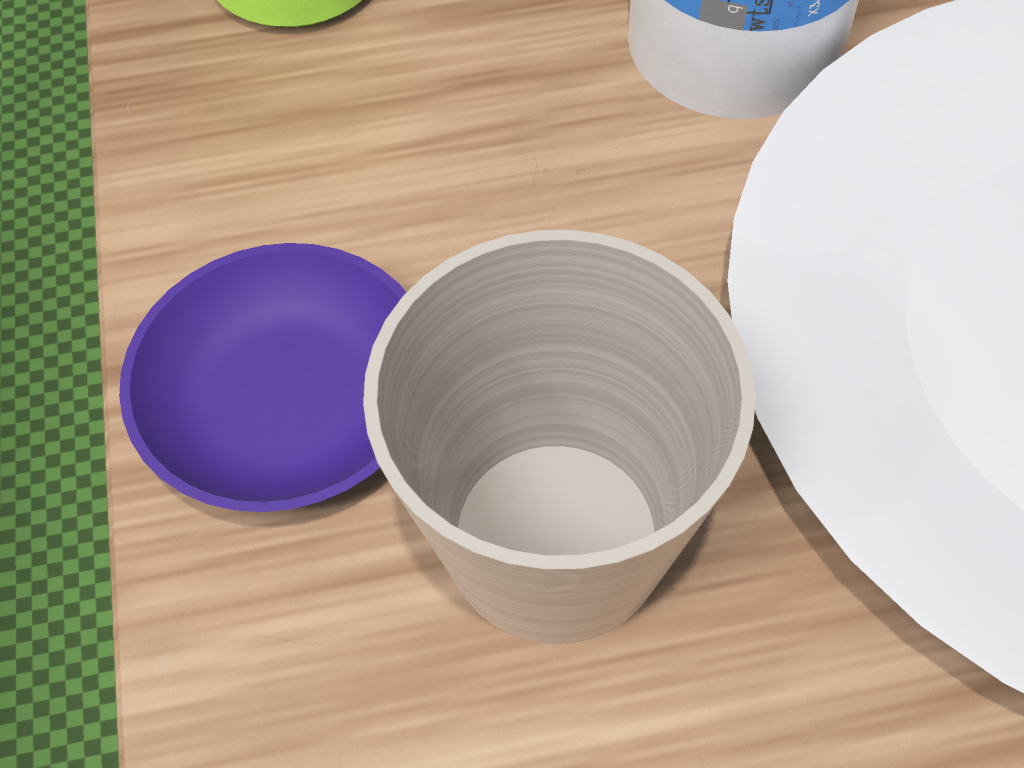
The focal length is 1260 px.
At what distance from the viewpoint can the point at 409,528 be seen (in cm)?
35.4

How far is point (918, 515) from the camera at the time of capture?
1.110 feet

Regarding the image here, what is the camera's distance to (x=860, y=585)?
34.3 cm

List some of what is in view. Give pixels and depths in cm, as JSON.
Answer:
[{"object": "cup", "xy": [558, 423], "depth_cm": 35.3}]

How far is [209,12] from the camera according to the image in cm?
45.9

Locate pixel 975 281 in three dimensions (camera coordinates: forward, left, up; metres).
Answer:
(0.387, -0.142, 0.032)

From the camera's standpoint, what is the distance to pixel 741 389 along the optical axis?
27.7 cm

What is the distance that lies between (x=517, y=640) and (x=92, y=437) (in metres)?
0.878

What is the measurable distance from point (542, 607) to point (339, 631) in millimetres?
73

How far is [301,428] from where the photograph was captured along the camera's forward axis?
0.367 metres

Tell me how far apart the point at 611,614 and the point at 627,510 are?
45mm

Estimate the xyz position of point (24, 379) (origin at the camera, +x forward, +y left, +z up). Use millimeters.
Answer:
(1162, 449, 4)

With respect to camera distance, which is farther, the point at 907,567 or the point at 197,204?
the point at 197,204

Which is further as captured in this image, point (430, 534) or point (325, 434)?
point (325, 434)

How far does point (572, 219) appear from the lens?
40.8 cm

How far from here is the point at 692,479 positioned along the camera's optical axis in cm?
31.1

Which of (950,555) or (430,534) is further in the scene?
(950,555)

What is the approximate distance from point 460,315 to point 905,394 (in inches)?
5.55
